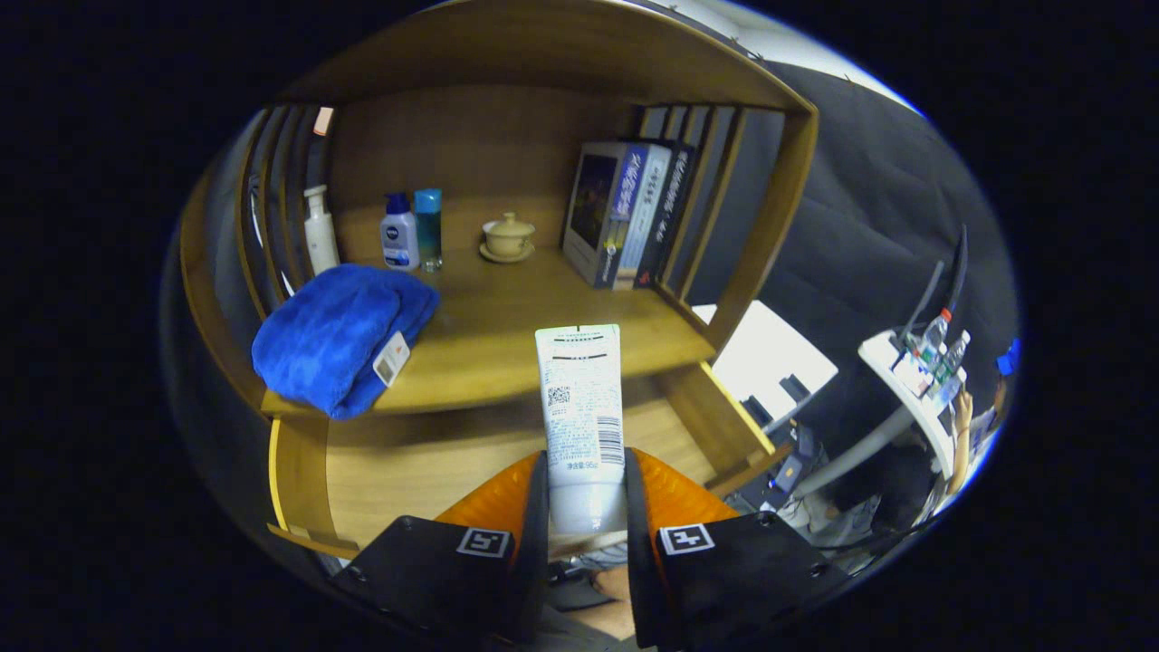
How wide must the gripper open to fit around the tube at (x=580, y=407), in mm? 35 millimetres
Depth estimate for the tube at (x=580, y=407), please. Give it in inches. 5.1 inches
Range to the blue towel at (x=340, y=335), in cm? 19.7 centimetres
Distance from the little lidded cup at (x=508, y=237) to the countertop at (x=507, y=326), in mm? 193 millimetres
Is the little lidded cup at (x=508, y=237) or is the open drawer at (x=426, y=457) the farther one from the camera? The little lidded cup
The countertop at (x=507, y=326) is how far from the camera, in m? 0.348 metres
